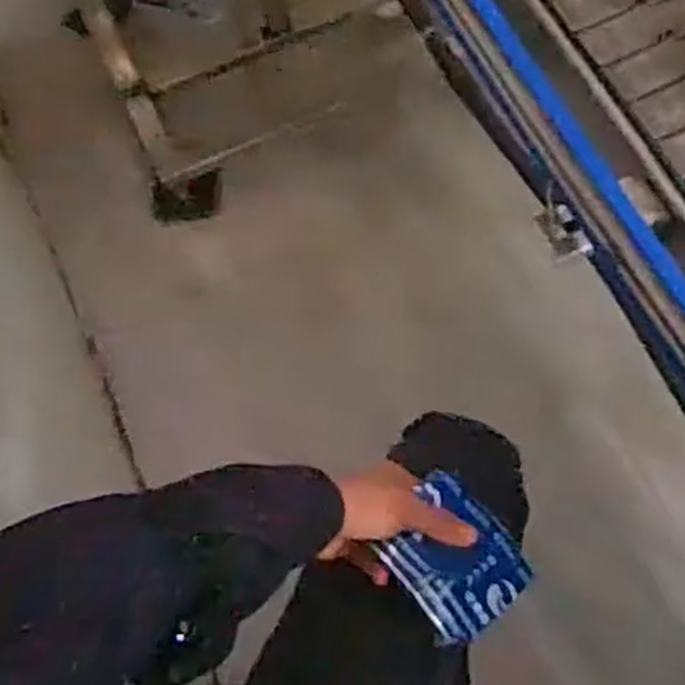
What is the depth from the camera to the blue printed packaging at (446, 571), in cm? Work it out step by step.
Opposite edges: (415, 489), (517, 599)
Actual size across the view: about 10.9 cm
Size in the image = sqrt((517 - 415)^2 + (599 - 489)^2) = 150 px
Focal length: about 890 px
Distance = focal length * actual size / size in the image = 890 * 10.9 / 150 = 64.7 cm
